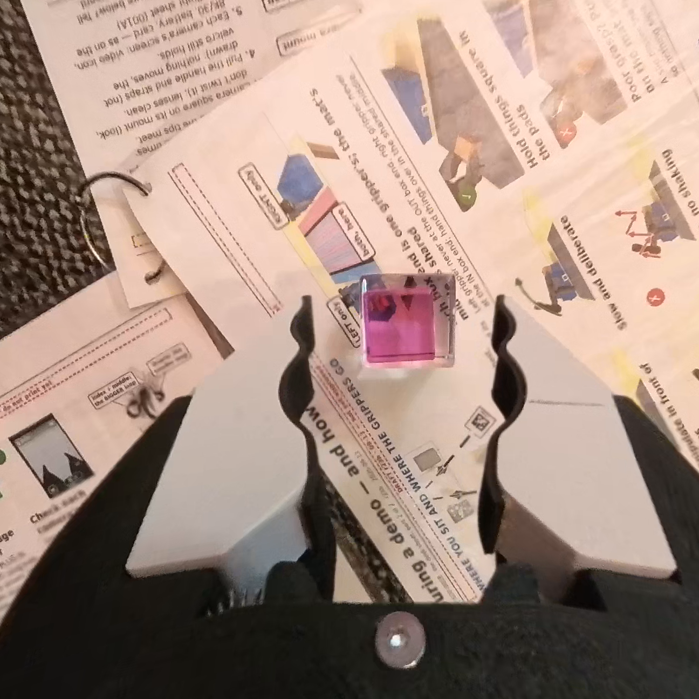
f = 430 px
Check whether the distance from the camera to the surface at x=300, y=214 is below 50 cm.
Yes
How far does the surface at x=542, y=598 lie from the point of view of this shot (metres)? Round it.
0.07 m, roughly.
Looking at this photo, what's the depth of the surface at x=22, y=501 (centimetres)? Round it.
About 26 cm from the camera.
